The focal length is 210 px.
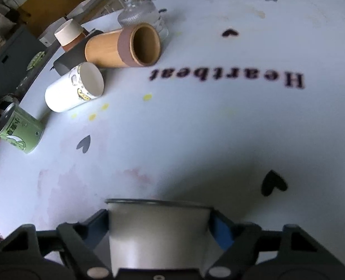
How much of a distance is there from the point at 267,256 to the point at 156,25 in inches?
14.16

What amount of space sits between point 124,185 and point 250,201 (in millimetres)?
135

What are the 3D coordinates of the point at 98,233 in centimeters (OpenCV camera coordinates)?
(-4.3, 5.4, 10.6)

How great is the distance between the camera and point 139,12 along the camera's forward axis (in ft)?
0.969

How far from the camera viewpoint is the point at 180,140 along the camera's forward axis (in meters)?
0.226

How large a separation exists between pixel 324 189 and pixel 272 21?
282mm

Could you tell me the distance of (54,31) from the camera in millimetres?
1453

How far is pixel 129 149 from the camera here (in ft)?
0.809

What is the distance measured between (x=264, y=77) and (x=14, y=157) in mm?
500

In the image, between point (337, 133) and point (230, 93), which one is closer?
point (337, 133)

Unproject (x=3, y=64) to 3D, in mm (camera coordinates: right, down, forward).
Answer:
(-1274, -632, 1126)

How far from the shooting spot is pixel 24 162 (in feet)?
1.099

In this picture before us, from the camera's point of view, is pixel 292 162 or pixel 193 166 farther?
pixel 193 166

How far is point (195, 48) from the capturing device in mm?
302

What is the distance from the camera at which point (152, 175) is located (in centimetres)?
21.7

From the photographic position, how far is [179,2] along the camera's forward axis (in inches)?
16.67

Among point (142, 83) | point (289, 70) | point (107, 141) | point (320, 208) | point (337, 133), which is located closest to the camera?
point (320, 208)

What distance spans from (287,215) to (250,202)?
36 mm

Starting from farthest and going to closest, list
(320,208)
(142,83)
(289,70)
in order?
(142,83) > (289,70) > (320,208)

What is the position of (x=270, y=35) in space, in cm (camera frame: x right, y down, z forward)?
(15.1, -16.4, 26.3)

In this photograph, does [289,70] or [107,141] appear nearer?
[289,70]

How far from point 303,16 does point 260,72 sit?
0.618 feet

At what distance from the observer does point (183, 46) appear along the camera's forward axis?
1.030 ft
